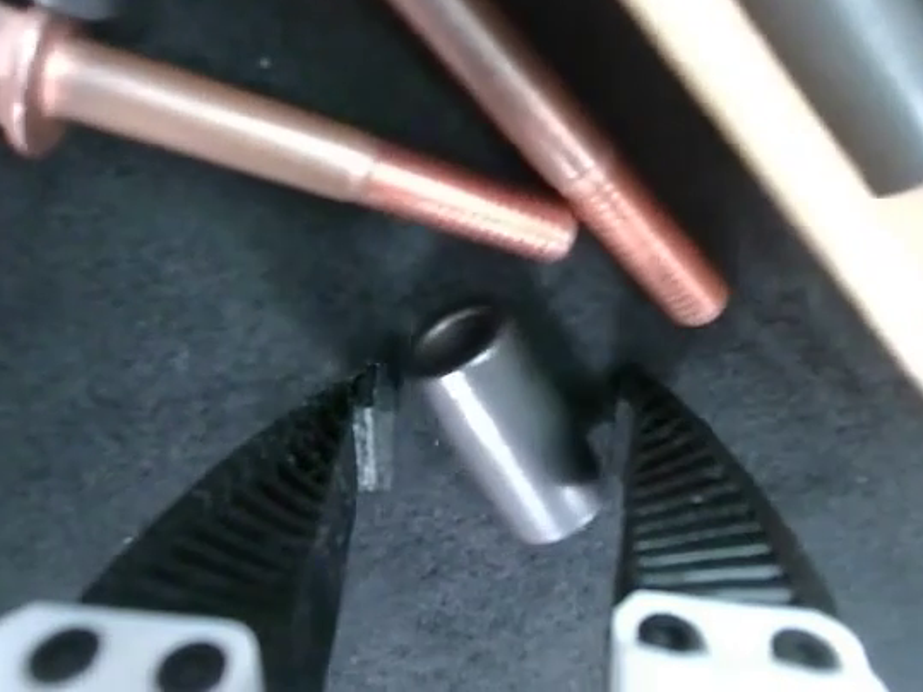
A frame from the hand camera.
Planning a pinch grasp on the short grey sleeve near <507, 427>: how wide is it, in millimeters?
20 millimeters
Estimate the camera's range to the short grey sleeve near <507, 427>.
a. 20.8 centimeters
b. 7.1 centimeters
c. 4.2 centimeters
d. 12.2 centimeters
d. 12.2 centimeters
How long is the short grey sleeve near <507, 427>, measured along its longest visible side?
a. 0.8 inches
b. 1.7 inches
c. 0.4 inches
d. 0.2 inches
b. 1.7 inches
